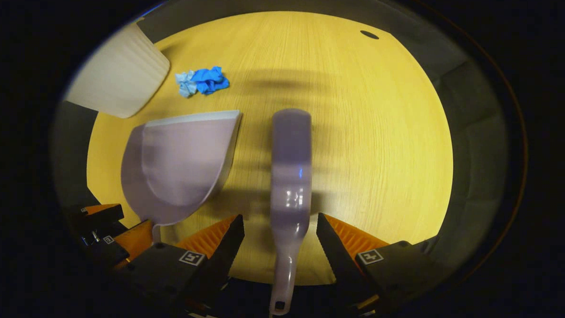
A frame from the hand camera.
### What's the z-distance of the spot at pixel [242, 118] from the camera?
About 195 millimeters from the camera.

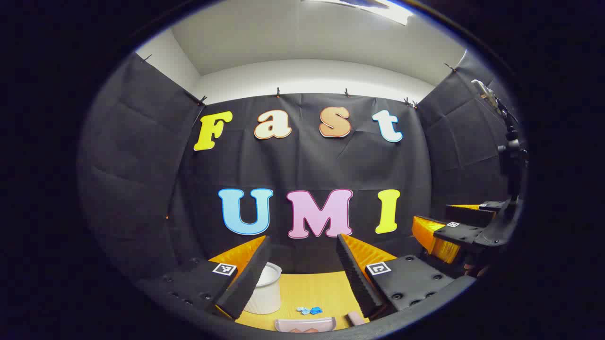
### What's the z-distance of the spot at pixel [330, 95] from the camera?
About 1060 millimeters from the camera.

